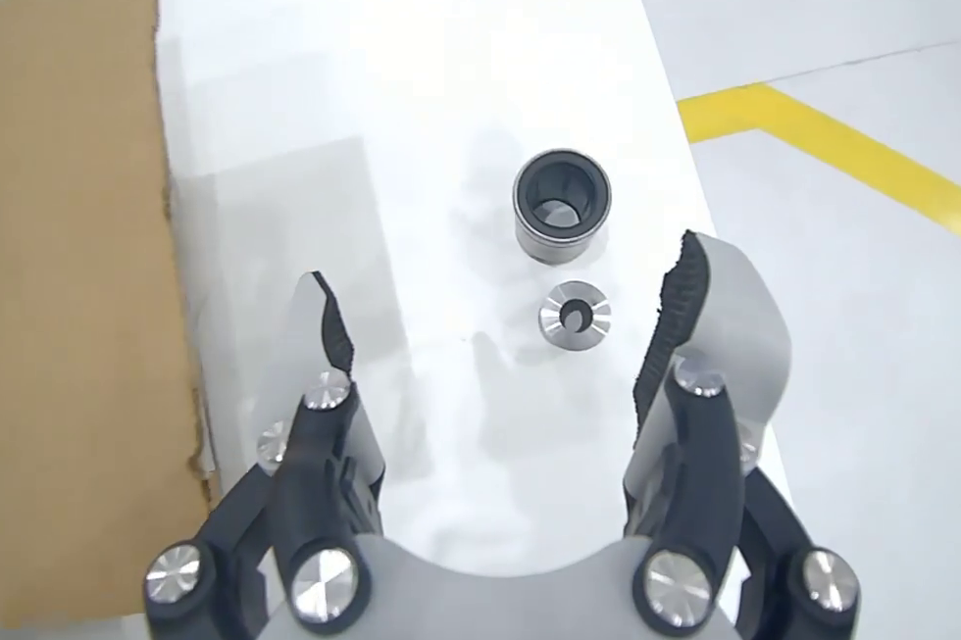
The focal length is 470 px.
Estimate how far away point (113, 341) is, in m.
0.135
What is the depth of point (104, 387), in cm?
13.4
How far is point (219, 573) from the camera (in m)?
0.068
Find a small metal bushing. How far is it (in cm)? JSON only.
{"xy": [562, 196], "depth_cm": 29.3}
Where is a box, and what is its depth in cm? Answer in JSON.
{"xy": [56, 440], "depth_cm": 13.4}
